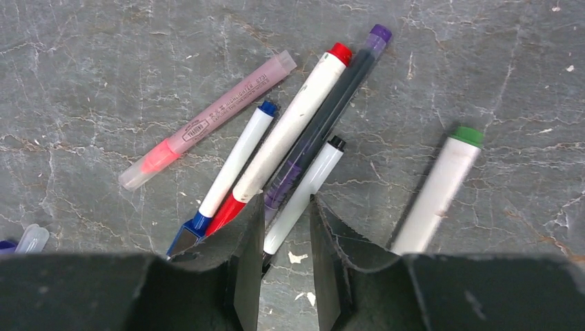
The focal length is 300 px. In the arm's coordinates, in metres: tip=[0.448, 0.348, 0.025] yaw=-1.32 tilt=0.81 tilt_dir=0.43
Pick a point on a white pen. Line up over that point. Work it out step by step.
White pen: pixel (461, 148)
Going straight down, the gripper lands at: (289, 198)
Offset right in the image ~ 0.080 m
Offset up in the image ~ 0.026 m
Image right, in the arm's axes = (cos(yaw), sin(yaw)) = (cos(-1.32), sin(-1.32)) = (0.248, -0.969)
Image up, in the arm's axes = (-sin(yaw), cos(yaw)) = (0.969, 0.248)
Move = offset right * image right + offset up * image up = 0.080 * (0.248, -0.969) + 0.026 * (0.969, 0.248) = (0.045, -0.071) m
Target = tip + move = (0.448, 0.348) + (0.045, -0.071) = (0.493, 0.277) m
Length of the move = sqrt(0.045**2 + (-0.071)**2) = 0.084 m
Lined up before the move (within 0.02 m)? 0.084 >= 0.02, so no
